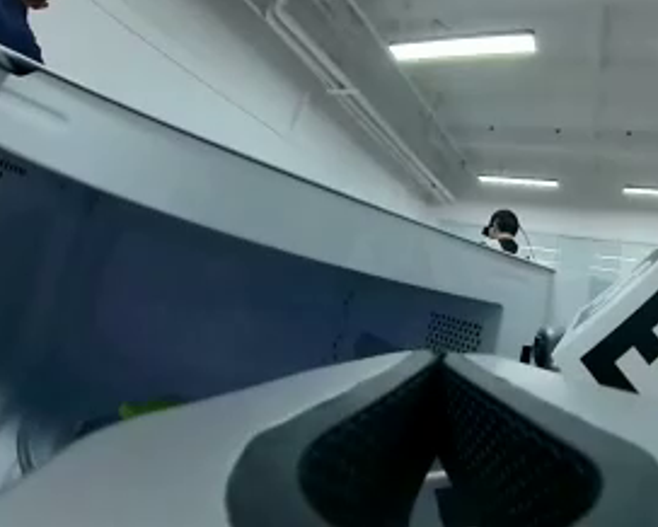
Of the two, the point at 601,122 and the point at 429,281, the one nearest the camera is the point at 429,281.
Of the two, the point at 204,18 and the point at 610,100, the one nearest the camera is the point at 204,18.
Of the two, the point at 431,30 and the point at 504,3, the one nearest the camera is the point at 504,3.
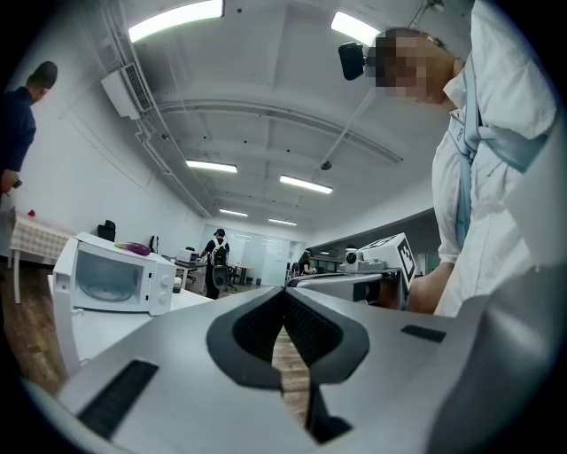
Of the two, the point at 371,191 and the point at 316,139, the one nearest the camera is the point at 316,139.
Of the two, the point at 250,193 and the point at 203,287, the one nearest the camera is the point at 203,287.
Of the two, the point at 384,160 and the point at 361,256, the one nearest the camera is the point at 361,256.
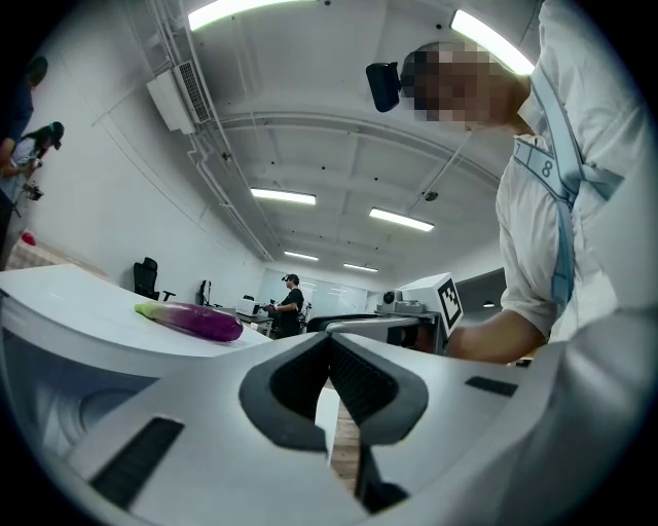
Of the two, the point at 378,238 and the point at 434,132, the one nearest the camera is the point at 434,132.
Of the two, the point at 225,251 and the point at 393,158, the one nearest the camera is the point at 393,158.
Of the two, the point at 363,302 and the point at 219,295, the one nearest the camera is the point at 219,295.
